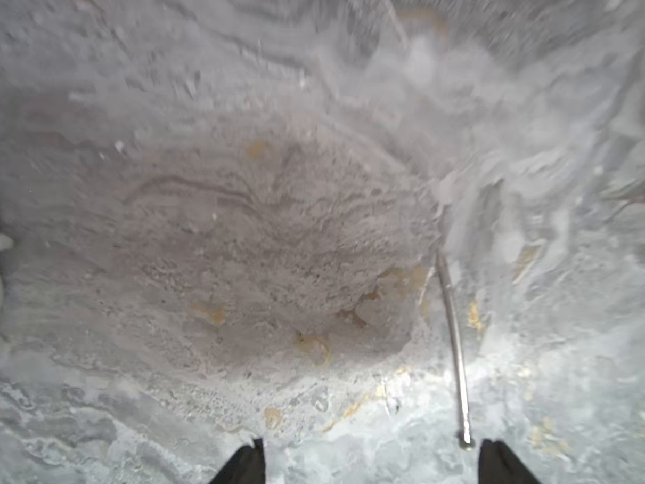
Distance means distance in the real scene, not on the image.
distance from the point at (x=312, y=134) to the point at (x=200, y=450)? Tell me briefly.
approx 0.129 meters
Which object, the point at (x=312, y=134) or the point at (x=147, y=382), has more distance to the camera? Tell me briefly.
My answer is the point at (x=147, y=382).
Estimate the true distance between the point at (x=269, y=417) and the point at (x=147, y=382). Tell me briefly.
Somewhere around 0.051 meters.
